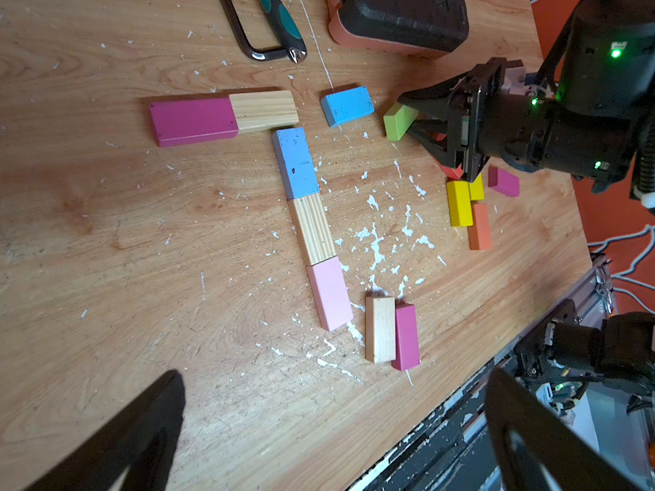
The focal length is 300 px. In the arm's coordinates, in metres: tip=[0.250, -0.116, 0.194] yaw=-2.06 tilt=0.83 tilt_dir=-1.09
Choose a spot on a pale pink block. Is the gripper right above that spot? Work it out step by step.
Pale pink block: pixel (325, 274)
Spot straight below the gripper: (221, 317)
Offset right in the picture ≈ 0.088 m
Offset up in the picture ≈ 0.032 m
Picture right, in the arm's axes = (cos(yaw), sin(yaw)) = (cos(-2.06), sin(-2.06)) = (-0.470, -0.883)
Picture up, in the arm's axes = (-sin(yaw), cos(yaw)) = (0.883, -0.470)
Move = offset right × picture right + offset up × picture up = 0.088 × (-0.470, -0.883) + 0.032 × (0.883, -0.470) = (-0.013, -0.093) m
Goal = tip + move = (0.250, -0.116) + (-0.013, -0.093) = (0.237, -0.209) m
Distance to move = √((-0.013)² + (-0.093)²) = 0.094 m
Lined up (within 0.02 m)? 0.094 ≥ 0.02, so no
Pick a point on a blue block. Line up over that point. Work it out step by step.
Blue block: pixel (349, 105)
Spot straight below the gripper: (221, 317)
Offset right in the picture ≈ 0.114 m
Offset up in the picture ≈ 0.198 m
Picture right, in the arm's axes = (cos(yaw), sin(yaw)) = (cos(-2.06), sin(-2.06)) = (-0.470, -0.883)
Picture up, in the arm's axes = (-sin(yaw), cos(yaw)) = (0.883, -0.470)
Move = offset right × picture right + offset up × picture up = 0.114 × (-0.470, -0.883) + 0.198 × (0.883, -0.470) = (0.121, -0.194) m
Goal = tip + move = (0.250, -0.116) + (0.121, -0.194) = (0.371, -0.310) m
Distance to move = √(0.121² + (-0.194)²) = 0.229 m
Lined up to begin with (within 0.02 m)? 0.229 ≥ 0.02, so no
